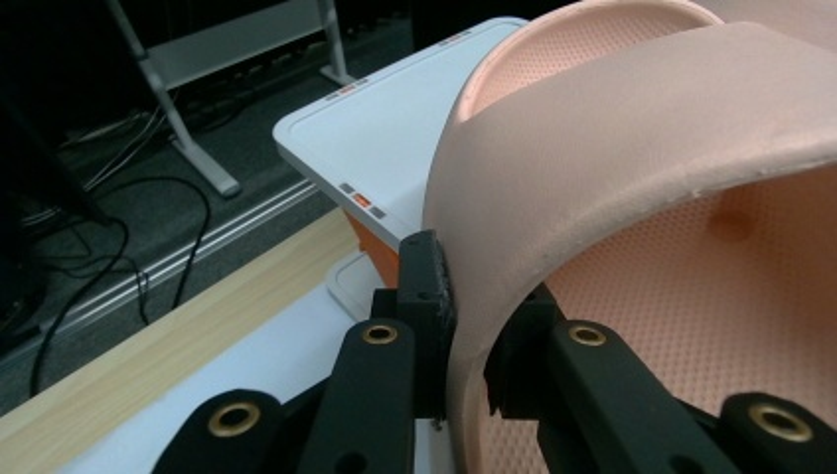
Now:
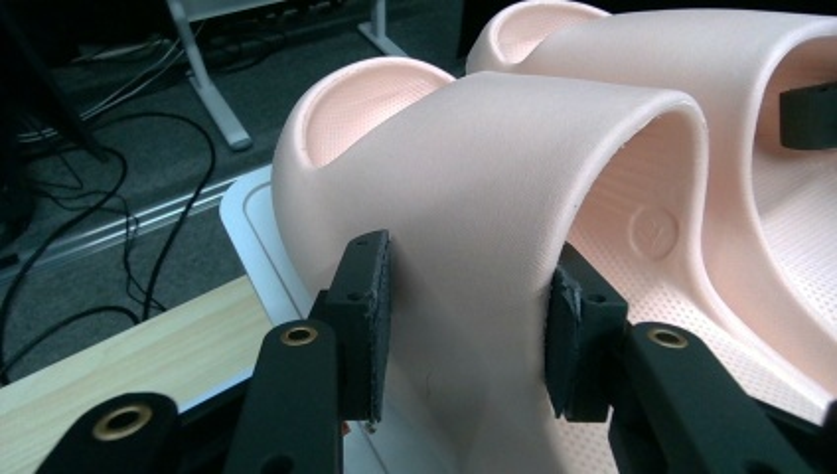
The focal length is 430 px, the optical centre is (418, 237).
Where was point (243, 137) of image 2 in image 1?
[233, 184]
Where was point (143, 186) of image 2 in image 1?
[146, 244]
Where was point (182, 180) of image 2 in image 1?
[182, 233]
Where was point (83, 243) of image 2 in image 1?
[99, 305]
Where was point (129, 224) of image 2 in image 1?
[139, 279]
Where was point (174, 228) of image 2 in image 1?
[182, 276]
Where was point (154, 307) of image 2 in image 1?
hidden
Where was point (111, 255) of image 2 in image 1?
[128, 311]
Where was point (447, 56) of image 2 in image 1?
hidden
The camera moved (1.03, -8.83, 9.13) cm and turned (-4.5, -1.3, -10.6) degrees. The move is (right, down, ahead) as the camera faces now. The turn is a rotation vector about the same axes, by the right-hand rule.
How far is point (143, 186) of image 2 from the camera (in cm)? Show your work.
Match in image 1: (146, 244)
Lens distortion: small
Corrected for the turn = (146, 244) rotated by (4.5, 1.3, 10.6) degrees = (164, 162)
Parallax in y = 162 - 186 = -24 px
Pixels from centre = 162 - 237 = -75 px
Depth = (focal length * move down - pixels from centre * move ahead) / parallax = (430 * (-8.83) - (-75) * 9.13) / (-24) = (-3796.9 - (-684.75)) / (-24) = -3112.15 / (-24) = 129.7 cm
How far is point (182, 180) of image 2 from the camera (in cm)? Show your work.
Match in image 1: (182, 233)
Lens distortion: small
Corrected for the turn = (182, 233) rotated by (4.5, 1.3, 10.6) degrees = (201, 157)
Parallax in y = 157 - 180 = -23 px
Pixels from centre = 157 - 237 = -80 px
Depth = (focal length * move down - pixels from centre * move ahead) / parallax = (430 * (-8.83) - (-80) * 9.13) / (-23) = (-3796.9 - (-730.4)) / (-23) = -3066.5 / (-23) = 133.3 cm
